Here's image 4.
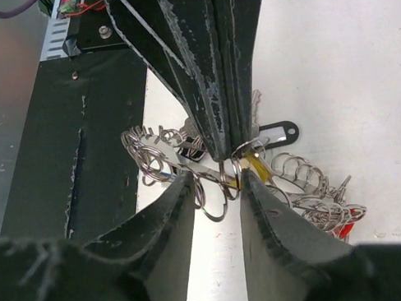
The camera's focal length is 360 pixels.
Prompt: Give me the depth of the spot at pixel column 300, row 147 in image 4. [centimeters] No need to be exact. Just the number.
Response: 29

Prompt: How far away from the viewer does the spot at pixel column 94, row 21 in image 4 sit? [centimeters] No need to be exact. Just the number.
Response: 39

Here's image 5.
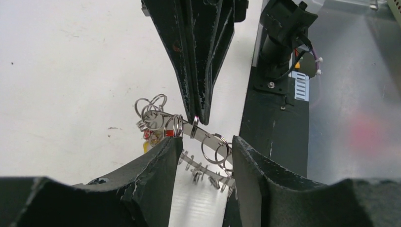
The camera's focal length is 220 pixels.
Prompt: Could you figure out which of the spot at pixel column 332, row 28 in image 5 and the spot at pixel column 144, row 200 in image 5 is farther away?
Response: spot at pixel column 332, row 28 in image 5

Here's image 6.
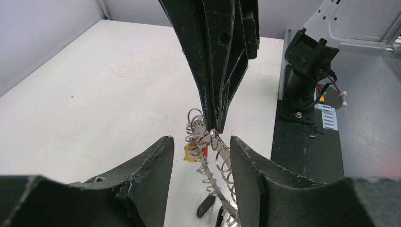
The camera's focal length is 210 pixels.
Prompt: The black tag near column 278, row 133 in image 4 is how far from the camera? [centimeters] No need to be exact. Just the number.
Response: 30

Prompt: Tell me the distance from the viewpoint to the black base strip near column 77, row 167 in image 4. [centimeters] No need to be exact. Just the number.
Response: 33

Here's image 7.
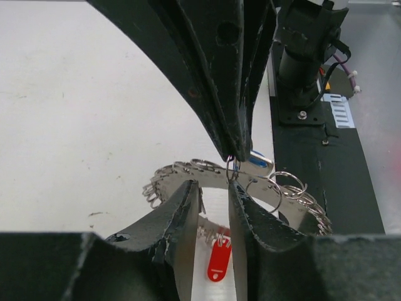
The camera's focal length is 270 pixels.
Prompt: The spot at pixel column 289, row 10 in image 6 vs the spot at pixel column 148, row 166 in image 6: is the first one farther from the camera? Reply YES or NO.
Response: YES

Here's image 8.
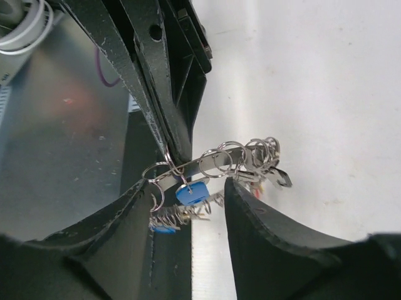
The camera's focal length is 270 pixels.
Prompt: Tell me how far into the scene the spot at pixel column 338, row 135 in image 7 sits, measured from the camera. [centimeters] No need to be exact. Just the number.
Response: 39

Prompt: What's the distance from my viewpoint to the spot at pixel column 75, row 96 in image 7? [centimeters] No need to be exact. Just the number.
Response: 46

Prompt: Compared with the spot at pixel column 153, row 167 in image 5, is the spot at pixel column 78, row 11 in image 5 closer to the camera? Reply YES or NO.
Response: NO

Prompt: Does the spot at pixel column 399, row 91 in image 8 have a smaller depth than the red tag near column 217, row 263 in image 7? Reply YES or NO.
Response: NO

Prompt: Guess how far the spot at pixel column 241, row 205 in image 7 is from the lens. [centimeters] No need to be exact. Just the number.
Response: 10

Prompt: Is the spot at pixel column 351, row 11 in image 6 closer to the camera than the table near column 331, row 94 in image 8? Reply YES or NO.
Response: YES

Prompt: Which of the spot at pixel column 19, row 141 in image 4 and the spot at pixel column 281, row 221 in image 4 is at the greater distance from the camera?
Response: spot at pixel column 19, row 141 in image 4

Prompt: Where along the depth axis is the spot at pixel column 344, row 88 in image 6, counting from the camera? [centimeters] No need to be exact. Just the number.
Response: 51

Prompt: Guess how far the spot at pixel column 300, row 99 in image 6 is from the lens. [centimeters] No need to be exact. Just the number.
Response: 47

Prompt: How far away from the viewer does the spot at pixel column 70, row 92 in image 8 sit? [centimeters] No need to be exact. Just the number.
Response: 58

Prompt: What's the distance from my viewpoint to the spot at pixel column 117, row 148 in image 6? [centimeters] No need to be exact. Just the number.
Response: 42

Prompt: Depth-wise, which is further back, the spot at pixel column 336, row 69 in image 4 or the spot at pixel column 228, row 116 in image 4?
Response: spot at pixel column 336, row 69 in image 4

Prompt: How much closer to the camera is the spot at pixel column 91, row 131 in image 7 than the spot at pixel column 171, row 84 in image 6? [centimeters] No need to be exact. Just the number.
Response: 12

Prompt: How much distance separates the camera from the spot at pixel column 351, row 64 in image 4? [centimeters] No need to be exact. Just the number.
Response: 30

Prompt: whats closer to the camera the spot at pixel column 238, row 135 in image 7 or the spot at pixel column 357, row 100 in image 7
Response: spot at pixel column 238, row 135 in image 7

